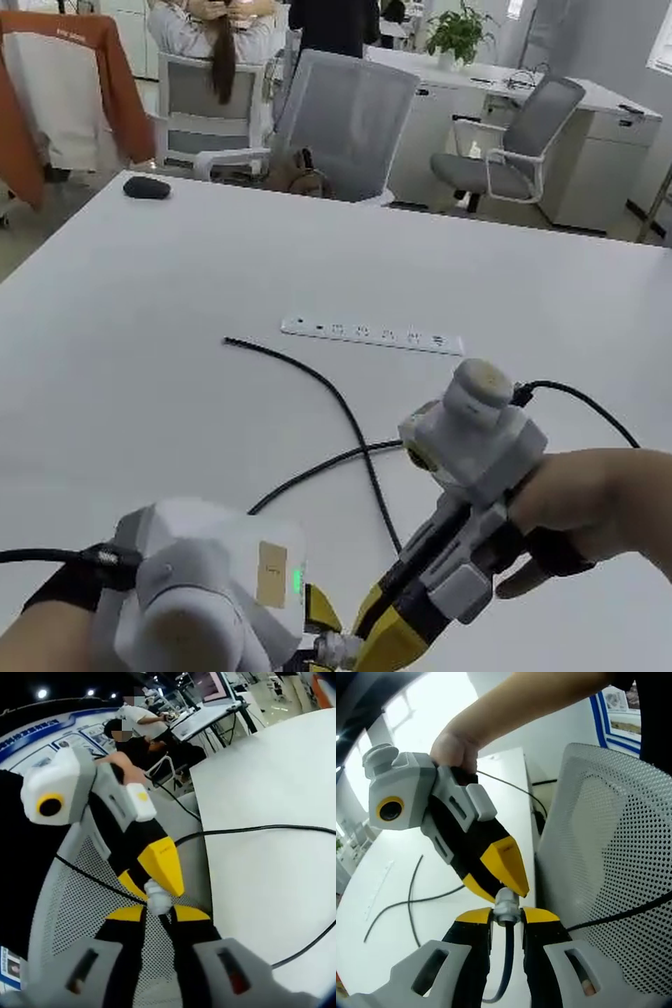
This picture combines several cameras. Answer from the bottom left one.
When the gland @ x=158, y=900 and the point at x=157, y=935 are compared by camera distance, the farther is the point at x=157, y=935.
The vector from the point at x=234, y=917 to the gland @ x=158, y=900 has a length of 152 mm.
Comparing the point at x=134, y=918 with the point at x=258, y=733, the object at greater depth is the point at x=258, y=733.
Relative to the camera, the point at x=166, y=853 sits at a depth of 106 mm.
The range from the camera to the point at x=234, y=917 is 186 mm.
